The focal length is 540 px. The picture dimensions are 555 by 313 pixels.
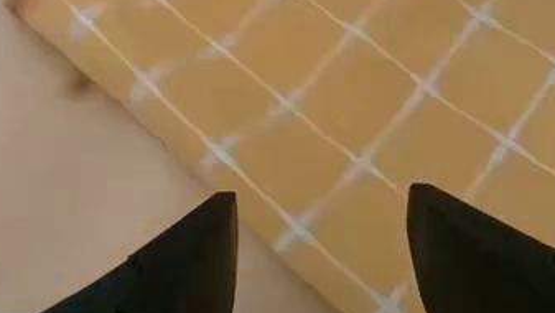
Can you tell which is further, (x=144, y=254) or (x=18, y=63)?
(x=18, y=63)

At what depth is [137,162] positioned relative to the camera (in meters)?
0.186

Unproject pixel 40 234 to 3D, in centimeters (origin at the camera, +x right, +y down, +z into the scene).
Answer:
(-8.0, 2.6, 18.0)

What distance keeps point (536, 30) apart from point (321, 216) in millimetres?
106

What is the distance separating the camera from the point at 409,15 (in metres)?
0.199

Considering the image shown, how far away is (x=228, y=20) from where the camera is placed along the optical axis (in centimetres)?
20.4

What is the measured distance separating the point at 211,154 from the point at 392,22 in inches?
3.31

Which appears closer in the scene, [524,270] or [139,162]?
[524,270]

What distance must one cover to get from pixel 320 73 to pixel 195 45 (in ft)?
0.159

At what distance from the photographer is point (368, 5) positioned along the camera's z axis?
7.94 inches

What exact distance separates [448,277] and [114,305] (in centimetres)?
5.3

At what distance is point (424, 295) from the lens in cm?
9.7

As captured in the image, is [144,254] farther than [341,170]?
No

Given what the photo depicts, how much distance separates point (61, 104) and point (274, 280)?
3.97 inches

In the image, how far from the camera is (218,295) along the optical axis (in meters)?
0.093

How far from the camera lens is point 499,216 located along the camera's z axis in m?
0.173

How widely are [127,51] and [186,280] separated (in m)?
0.141

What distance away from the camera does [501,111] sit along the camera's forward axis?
0.608 feet

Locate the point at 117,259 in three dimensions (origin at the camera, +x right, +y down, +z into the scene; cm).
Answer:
(-5.3, 3.4, 17.7)

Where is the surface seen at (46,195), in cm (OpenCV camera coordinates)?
(-8.0, 1.3, 18.5)

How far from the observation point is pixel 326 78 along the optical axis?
0.633 ft
